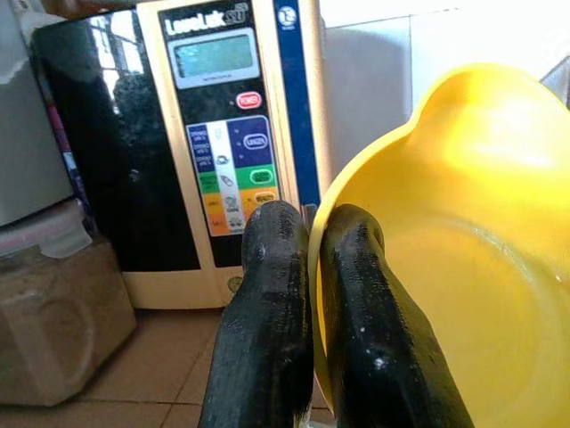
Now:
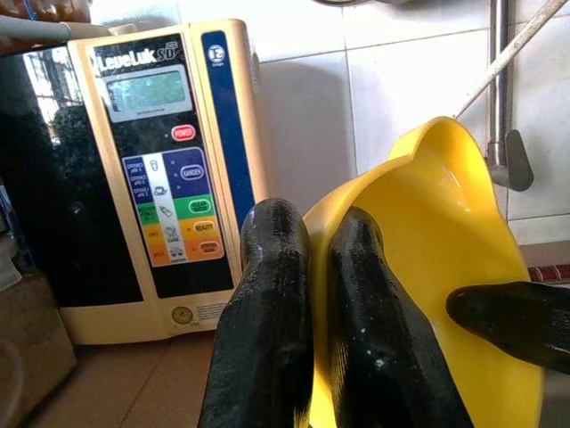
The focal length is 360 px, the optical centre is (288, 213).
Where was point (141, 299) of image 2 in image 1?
[198, 267]
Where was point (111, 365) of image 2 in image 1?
[168, 329]
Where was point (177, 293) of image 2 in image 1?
[234, 263]
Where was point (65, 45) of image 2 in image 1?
[134, 8]
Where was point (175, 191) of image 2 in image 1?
[238, 160]
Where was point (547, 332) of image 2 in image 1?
out of view
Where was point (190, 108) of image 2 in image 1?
[257, 74]
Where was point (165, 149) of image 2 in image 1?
[229, 117]
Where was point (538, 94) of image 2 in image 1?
out of view
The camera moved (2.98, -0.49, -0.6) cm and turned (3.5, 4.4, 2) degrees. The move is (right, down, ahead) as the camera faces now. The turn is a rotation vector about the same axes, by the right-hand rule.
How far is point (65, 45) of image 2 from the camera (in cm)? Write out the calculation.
Match in image 1: (134, 8)
Lens distortion: small
With the camera's turn undone = (134, 8) rotated by (-3.5, -4.4, -2) degrees = (99, 35)
Disparity in x = 99 − 65 = 34 px
Pixels from centre = 99 − 288 = -189 px
Depth = (focal length × move right − pixels from centre × move ahead) / disparity = (360 × 2.98 − (-189) × (-0.6)) / 34 = (1072.8 − 113.4) / 34 = 959.4 / 34 = 28.2 cm
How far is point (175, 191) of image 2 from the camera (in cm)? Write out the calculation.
Match in image 1: (238, 160)
Lens distortion: small
With the camera's turn undone = (238, 160) rotated by (-3.5, -4.4, -2) degrees = (208, 184)
Disparity in x = 208 − 175 = 33 px
Pixels from centre = 208 − 288 = -80 px
Depth = (focal length × move right − pixels from centre × move ahead) / disparity = (360 × 2.98 − (-80) × (-0.6)) / 33 = (1072.8 − 48) / 33 = 1024.8 / 33 = 31.1 cm
